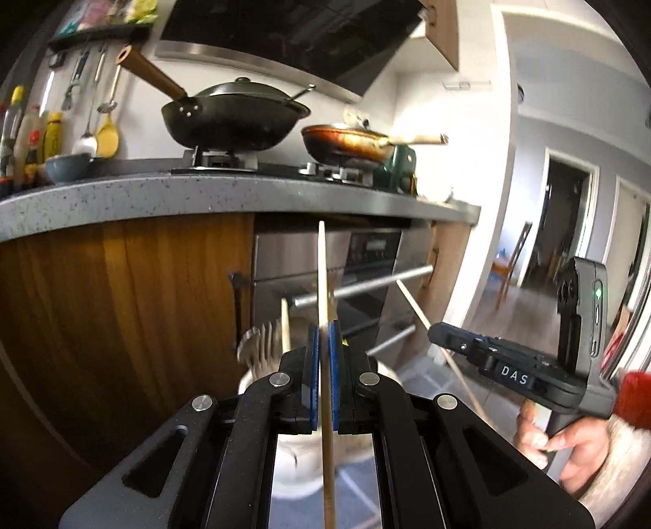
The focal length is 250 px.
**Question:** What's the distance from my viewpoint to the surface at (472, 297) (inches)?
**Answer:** Estimated at 42.2 in.

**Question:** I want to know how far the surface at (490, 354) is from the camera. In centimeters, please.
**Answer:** Roughly 14.0 cm.

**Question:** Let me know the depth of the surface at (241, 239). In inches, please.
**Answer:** It's 13.7 in away.

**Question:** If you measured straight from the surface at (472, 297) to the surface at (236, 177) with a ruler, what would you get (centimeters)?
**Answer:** Around 117.5 cm.

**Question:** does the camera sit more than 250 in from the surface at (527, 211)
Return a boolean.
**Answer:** false

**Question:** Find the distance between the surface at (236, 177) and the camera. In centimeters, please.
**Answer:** 28.0 cm from the camera.

